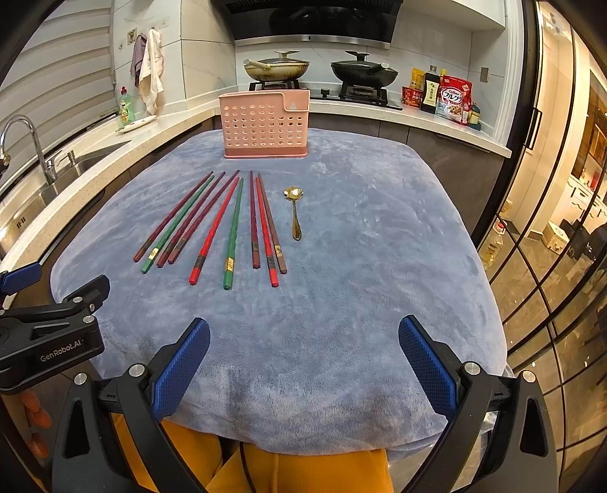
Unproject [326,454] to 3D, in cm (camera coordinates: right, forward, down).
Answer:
(1.8, 14.1, 16.5)

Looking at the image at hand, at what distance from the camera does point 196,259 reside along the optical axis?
0.263 meters

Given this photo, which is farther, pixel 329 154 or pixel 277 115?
pixel 329 154

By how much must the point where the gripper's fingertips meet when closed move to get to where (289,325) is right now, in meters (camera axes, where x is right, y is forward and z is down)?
(-0.015, 0.081, 0.029)

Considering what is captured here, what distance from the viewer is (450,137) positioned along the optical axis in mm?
728

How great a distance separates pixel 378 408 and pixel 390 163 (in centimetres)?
48.8

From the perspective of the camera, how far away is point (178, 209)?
1.095 feet

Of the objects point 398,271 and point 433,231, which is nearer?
point 398,271

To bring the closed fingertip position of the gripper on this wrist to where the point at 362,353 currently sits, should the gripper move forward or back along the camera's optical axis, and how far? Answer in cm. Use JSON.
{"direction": "forward", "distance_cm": 6.2}

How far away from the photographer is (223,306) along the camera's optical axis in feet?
0.722

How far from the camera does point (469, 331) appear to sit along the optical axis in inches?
8.00

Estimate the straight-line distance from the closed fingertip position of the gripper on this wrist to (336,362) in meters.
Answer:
0.083

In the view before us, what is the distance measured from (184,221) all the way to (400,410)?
1.162ft

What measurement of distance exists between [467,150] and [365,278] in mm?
932

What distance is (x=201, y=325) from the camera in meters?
0.098

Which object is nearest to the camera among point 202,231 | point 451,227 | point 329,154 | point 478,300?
point 478,300

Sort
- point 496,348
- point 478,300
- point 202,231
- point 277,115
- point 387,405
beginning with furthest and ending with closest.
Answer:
point 277,115, point 202,231, point 478,300, point 496,348, point 387,405

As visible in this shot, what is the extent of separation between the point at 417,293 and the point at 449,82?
47.74 inches

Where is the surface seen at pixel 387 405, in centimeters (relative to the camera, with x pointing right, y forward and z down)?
(6.8, 15.7, 12.5)

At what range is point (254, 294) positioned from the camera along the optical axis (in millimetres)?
233

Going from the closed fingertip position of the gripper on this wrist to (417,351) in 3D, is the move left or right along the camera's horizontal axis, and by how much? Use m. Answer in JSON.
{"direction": "right", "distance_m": 0.047}

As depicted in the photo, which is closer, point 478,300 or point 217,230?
point 478,300

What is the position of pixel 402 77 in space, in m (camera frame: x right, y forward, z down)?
(0.580, 1.009, -1.056)

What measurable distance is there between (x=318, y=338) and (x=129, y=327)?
0.200 m

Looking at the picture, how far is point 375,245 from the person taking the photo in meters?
0.289

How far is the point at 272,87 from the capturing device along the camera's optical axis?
94.3cm

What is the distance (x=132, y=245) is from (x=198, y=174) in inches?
8.20
